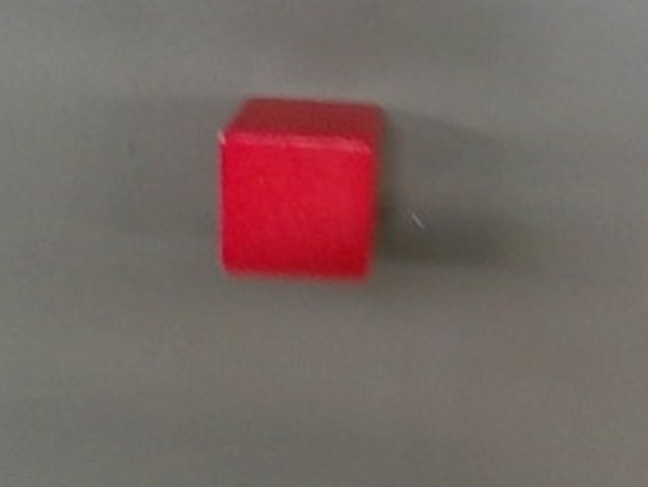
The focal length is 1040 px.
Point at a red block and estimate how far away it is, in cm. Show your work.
Location: (301, 161)
Opposite edges: (294, 275), (303, 104)
Size in pixels = √((303 − 294)² + (275 − 104)²) = 171 px
Real size ≈ 5.9 cm
Depth = focal length × real size / size in pixels = 1040 × 5.9 / 171 = 35.9 cm
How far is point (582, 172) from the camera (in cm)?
38.3
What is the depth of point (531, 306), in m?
0.398
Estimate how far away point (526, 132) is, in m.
0.379
